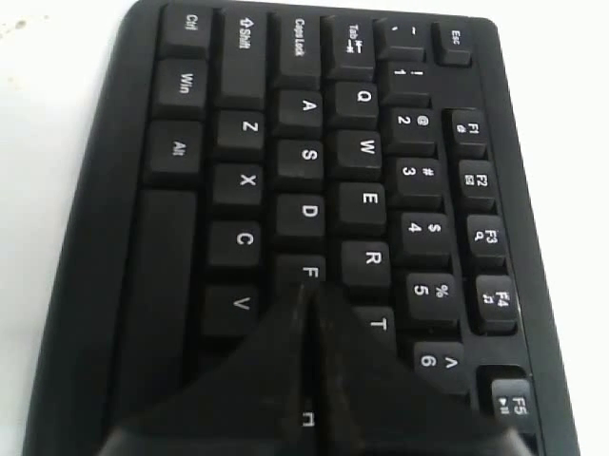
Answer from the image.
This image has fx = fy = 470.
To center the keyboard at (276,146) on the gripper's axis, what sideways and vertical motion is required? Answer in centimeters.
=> left by 1.0 centimeters / up by 4.0 centimeters
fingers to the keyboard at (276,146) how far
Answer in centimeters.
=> approx. 6.2 centimeters
